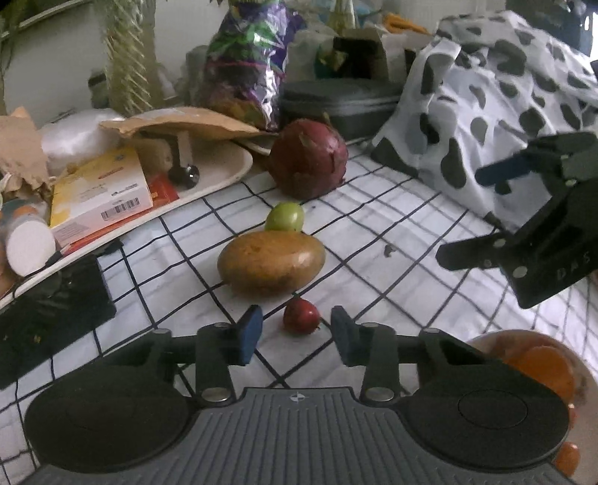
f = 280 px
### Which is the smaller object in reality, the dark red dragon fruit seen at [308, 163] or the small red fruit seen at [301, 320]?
The small red fruit.

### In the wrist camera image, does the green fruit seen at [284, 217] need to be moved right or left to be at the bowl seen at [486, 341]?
Right.

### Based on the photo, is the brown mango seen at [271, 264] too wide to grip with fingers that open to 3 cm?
Yes.

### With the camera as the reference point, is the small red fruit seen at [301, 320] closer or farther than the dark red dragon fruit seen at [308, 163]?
Closer.

